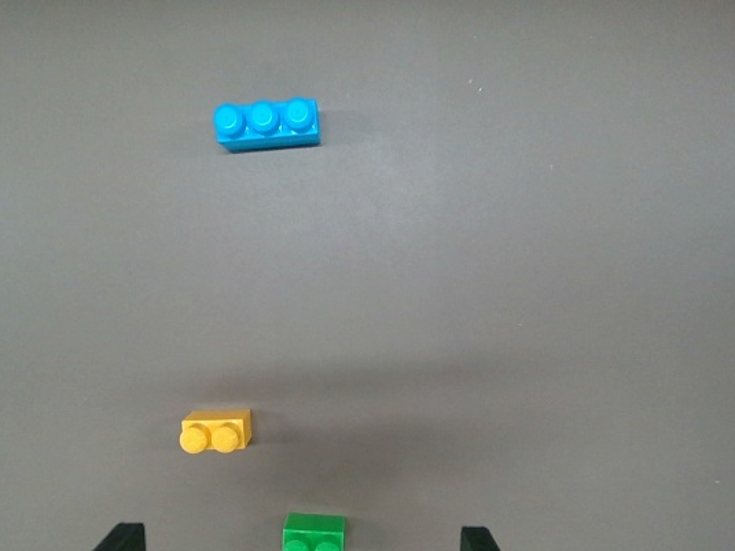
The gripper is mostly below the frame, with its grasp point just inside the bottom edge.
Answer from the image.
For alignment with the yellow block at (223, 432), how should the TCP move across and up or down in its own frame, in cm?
Move 10.3 cm to the left and 6.2 cm down.
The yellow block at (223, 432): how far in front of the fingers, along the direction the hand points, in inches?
Close to 13.8 in.
